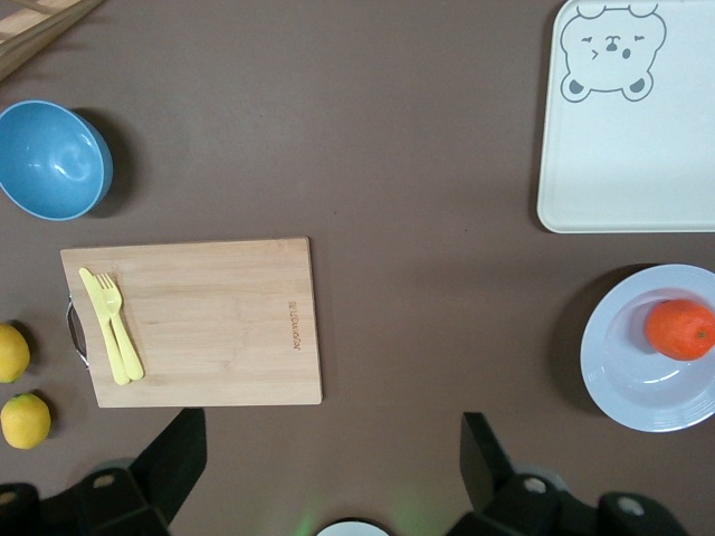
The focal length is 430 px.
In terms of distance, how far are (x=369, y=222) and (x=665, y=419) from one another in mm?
486

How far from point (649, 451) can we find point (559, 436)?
13.7 centimetres

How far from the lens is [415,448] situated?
641 mm

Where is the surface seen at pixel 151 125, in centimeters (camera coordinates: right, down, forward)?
(-26.0, -18.3, 53.3)

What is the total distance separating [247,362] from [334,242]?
0.208 metres

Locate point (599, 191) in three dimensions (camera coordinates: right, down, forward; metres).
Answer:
(0.294, -0.100, 0.531)

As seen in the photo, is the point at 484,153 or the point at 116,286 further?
the point at 116,286

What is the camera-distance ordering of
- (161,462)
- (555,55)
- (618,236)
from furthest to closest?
(618,236) > (555,55) > (161,462)

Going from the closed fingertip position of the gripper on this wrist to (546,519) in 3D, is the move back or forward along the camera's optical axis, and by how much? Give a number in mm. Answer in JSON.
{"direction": "back", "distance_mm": 71}

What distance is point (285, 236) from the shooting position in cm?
56.3

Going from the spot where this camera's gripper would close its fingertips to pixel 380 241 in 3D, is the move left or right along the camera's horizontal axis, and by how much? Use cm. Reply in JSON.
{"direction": "right", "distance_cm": 3.5}

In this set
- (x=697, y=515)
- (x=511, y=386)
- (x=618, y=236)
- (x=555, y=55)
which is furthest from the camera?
(x=697, y=515)

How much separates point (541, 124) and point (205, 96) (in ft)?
1.333

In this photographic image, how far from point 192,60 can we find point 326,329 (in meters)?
0.374

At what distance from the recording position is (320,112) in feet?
1.710

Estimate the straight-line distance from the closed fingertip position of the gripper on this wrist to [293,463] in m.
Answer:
0.551

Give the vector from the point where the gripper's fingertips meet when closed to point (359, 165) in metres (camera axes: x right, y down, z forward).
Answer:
(0.008, -0.195, 0.372)

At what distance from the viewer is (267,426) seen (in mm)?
640

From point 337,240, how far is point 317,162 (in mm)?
101

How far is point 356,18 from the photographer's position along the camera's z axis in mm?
492

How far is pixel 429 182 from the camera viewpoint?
53.9 centimetres

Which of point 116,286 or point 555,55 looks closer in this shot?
point 555,55

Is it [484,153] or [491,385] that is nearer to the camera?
[484,153]

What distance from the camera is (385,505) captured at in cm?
67.1

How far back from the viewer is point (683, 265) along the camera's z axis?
53.2 cm

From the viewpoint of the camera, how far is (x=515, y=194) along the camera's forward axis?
0.539m

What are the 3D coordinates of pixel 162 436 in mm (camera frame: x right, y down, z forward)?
(-59, 49, 128)
